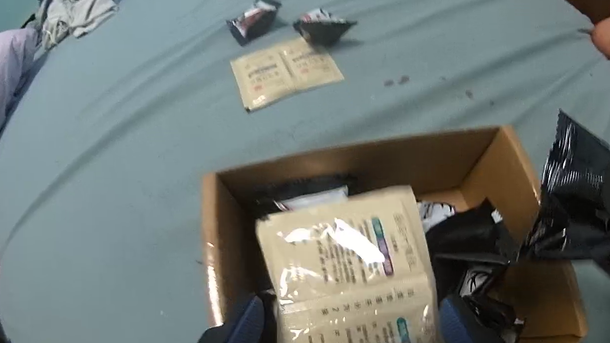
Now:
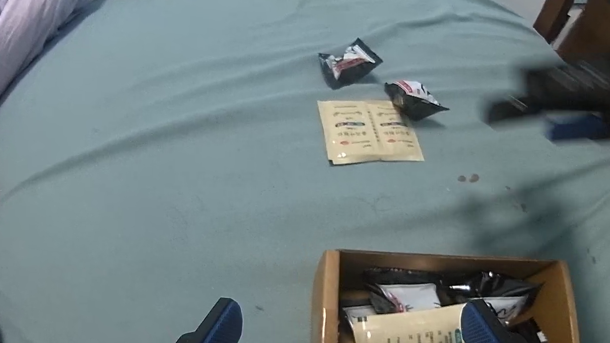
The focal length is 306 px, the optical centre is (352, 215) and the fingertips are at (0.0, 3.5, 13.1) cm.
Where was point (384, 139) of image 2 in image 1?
[297, 72]
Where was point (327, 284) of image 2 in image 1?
[205, 206]
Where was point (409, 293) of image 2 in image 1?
[316, 201]
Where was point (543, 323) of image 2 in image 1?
[498, 198]
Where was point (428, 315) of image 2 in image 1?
[335, 207]
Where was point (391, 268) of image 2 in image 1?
[289, 181]
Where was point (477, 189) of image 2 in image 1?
[408, 88]
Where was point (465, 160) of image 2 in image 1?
[391, 65]
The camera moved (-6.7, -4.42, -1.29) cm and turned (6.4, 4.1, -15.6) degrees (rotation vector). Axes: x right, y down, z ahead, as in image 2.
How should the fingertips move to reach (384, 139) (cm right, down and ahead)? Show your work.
In image 1: (297, 72)
Lens distortion: large, but it has little effect on this depth
Without the rotation = (297, 72) rotated by (-6.4, -4.1, 15.6) degrees = (312, 98)
Parallax in x = 312 − 384 = -72 px
Pixels from centre = 312 − 352 = -40 px
Depth = (focal length × move right − pixels from centre × move ahead) ÷ parallax = (306 × (-6.7) − (-40) × (-1.29)) ÷ (-72) = (-2050.2 − 51.6) ÷ (-72) = -2101.8 ÷ (-72) = 29.2 cm
Right of the camera ≈ 3.1 cm
Down from the camera ≈ -7.5 cm
Offset = (right, down, depth) − fingertips = (3.1, -7.5, 29.2) − (0.0, 3.5, 13.1) = (3.1, -11.0, 16.1) cm
Between the fingers? no
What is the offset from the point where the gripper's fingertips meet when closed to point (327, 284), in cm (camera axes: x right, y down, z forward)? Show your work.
In image 1: (205, 206)
Lens distortion: large, but it has little effect on this depth
Without the rotation = (205, 206) rotated by (-6.4, -4.1, 15.6) degrees = (182, 197)
Parallax in x = 182 − 327 = -145 px
Pixels from centre = 182 − 352 = -170 px
Depth = (focal length × move right − pixels from centre × move ahead) ÷ parallax = (306 × (-6.7) − (-170) × (-1.29)) ÷ (-145) = (-2050.2 − 219.3) ÷ (-145) = -2269.5 ÷ (-145) = 15.7 cm
Right of the camera = (x − centre x) × depth ÷ focal length = (327 − 352) × 15.7 ÷ 306 = -1.3 cm
Down from the camera = (y − centre y) × depth ÷ focal length = (284 − 215) × 15.7 ÷ 306 = 3.5 cm
Offset = (right, down, depth) − fingertips = (-1.3, 3.5, 15.7) − (0.0, 3.5, 13.1) = (-1.3, 0.0, 2.6) cm
Between the fingers? no
